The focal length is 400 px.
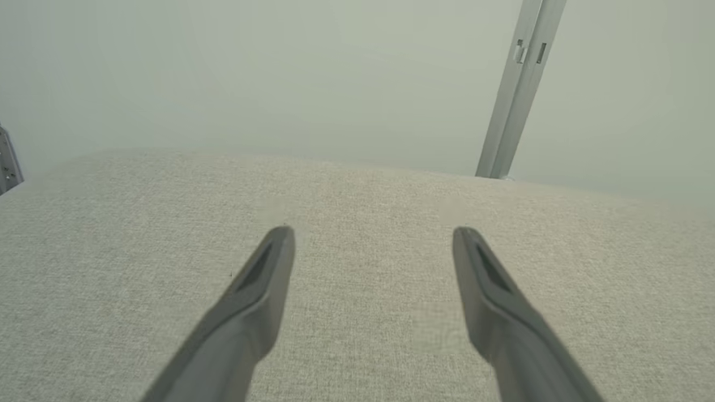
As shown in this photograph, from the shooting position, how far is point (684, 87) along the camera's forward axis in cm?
63.1

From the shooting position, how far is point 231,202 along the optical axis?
0.354 metres

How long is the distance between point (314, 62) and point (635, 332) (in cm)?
55.6

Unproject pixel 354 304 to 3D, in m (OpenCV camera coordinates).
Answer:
(-0.002, 0.068, 0.259)

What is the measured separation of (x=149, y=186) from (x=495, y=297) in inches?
14.25

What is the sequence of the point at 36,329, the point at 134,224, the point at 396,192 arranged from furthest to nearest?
the point at 396,192 → the point at 134,224 → the point at 36,329

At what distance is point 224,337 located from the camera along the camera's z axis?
7.4 cm

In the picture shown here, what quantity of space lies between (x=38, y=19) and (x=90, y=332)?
0.639 meters

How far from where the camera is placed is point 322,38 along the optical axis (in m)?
0.624

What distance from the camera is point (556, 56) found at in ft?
2.037

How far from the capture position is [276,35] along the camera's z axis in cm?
62.3

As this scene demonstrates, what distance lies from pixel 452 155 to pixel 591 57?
260 millimetres

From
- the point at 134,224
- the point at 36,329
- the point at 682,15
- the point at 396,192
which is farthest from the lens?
the point at 682,15

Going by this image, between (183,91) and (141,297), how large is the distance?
514 mm

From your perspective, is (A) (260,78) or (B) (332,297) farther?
(A) (260,78)

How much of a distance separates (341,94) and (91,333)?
1.747 ft

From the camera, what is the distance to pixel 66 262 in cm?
26.8

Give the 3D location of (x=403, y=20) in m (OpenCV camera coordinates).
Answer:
(0.069, -0.271, 0.607)

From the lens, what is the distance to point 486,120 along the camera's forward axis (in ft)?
2.255

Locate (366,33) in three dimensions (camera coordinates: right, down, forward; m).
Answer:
(0.014, -0.256, 0.618)

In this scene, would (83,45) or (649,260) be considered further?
(83,45)

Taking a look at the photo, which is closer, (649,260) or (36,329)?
(36,329)

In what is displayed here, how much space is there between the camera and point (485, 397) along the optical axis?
8.33 inches
